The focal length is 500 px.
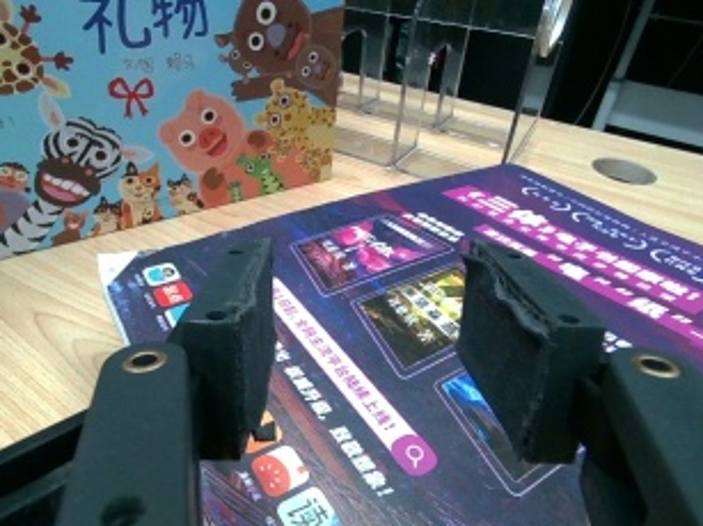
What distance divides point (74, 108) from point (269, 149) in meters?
0.120

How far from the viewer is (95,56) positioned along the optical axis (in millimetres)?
242

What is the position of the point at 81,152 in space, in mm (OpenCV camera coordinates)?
(-146, -60, 261)

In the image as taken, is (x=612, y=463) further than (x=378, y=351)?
No

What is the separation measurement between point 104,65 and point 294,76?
0.371ft

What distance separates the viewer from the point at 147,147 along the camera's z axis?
0.281 metres

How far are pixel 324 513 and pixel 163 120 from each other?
23.3cm

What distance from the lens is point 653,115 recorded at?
165.3 centimetres

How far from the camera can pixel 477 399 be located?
160 millimetres

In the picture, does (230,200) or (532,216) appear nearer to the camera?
(532,216)

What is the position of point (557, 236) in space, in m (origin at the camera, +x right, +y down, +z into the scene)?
(0.102, -0.013, 0.251)

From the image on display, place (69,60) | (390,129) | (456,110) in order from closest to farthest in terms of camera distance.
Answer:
(69,60) < (390,129) < (456,110)

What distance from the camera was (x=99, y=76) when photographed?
0.247 m

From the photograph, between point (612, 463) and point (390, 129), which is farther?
point (390, 129)

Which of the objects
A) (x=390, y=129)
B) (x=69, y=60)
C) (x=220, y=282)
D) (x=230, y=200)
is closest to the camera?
(x=220, y=282)

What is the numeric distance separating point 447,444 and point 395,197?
15.3cm

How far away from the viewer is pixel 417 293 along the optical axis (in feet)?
0.663

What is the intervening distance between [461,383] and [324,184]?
0.232 meters

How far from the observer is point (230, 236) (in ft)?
0.750

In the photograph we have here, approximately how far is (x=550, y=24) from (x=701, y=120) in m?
1.628

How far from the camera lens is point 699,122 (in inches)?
63.22

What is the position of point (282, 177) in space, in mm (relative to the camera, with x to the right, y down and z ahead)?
(-48, -60, 348)

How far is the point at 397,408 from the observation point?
15.5 cm
